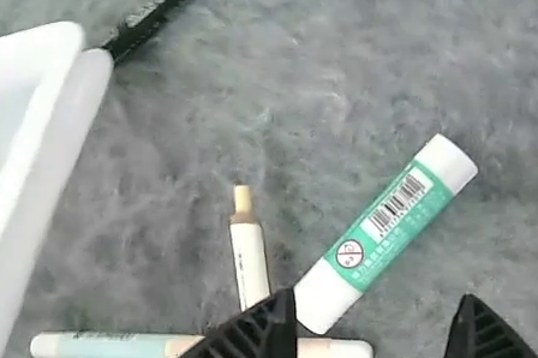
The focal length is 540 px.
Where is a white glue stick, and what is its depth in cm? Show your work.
Pixel: (440, 169)
Opposite edges: (360, 216), (399, 253)
Size in the image = sqrt((399 - 360)^2 + (253 - 216)^2) = 54 px
True size: about 1.9 cm
Distance from the camera = focal length * true size / size in the image = 540 * 1.9 / 54 = 19.0 cm
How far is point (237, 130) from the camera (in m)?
0.220
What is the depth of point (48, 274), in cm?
23.7
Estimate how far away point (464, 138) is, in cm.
19.9
